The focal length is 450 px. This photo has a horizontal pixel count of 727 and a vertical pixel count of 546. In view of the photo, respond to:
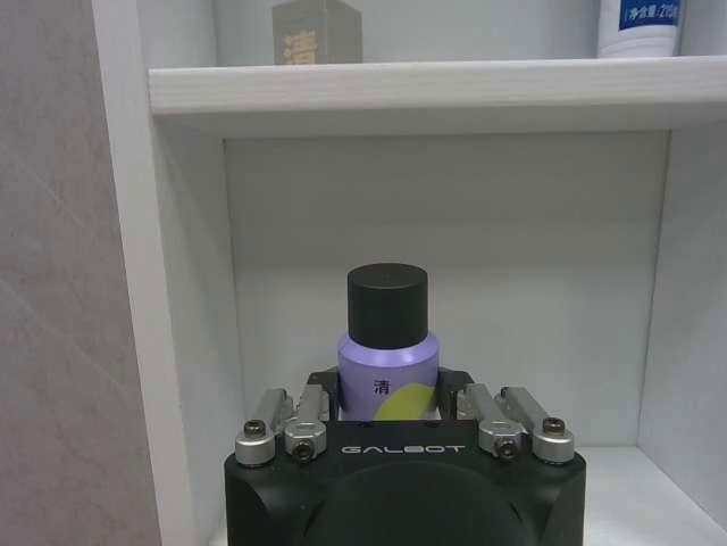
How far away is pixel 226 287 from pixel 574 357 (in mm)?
217

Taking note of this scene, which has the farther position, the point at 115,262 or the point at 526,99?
the point at 115,262

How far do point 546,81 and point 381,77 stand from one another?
0.068 m

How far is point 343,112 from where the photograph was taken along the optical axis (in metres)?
0.190

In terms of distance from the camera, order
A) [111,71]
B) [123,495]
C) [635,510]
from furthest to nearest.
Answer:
[123,495] > [635,510] > [111,71]

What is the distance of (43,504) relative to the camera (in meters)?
0.284

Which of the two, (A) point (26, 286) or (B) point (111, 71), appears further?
(A) point (26, 286)

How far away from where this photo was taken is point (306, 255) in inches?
10.57

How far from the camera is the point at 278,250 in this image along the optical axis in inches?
10.55

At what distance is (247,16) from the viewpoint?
0.247 meters

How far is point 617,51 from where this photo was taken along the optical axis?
0.216 m

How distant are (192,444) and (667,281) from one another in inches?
10.63

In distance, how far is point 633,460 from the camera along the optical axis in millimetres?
276

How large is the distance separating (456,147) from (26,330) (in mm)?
279

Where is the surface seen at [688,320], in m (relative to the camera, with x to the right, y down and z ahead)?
(0.175, 0.023, 0.239)

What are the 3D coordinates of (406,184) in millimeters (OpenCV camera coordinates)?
(23, -55, 261)

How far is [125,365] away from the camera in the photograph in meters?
0.266
